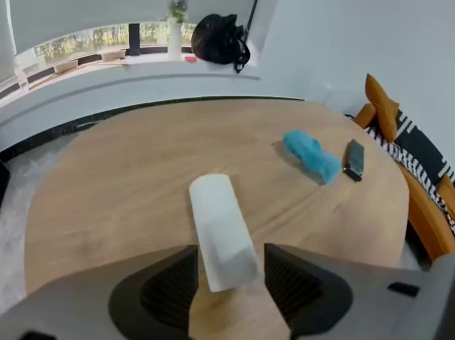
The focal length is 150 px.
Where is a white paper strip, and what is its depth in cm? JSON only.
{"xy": [215, 214], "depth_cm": 13.0}
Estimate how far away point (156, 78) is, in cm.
78.1
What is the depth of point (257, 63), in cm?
105.0
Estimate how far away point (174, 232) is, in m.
0.136
